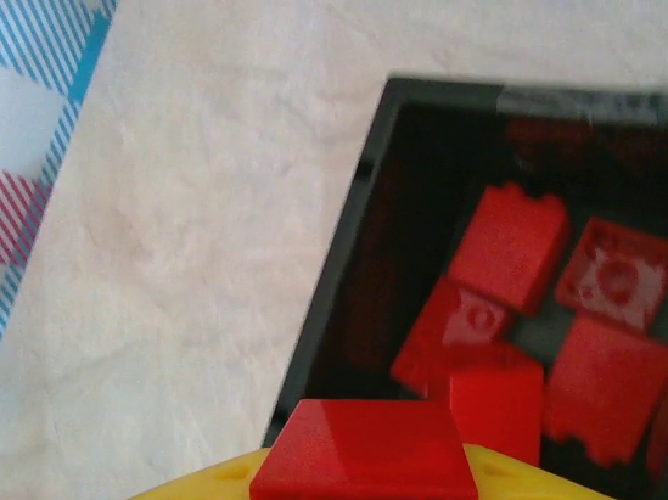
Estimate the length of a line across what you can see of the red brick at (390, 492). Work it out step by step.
Real span: about 3.0 cm
Opposite edges: (251, 492), (477, 492)
Span in pixels = 477 - 251 = 226 px
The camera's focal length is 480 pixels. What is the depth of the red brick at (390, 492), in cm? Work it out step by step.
Depth = focal length * real span / span in pixels = 480 * 3.0 / 226 = 6.4 cm
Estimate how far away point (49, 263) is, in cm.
40.3
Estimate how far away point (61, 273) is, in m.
0.391
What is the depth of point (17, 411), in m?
0.394
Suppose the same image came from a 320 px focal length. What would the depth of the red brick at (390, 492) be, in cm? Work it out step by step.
Depth = focal length * real span / span in pixels = 320 * 3.0 / 226 = 4.2 cm
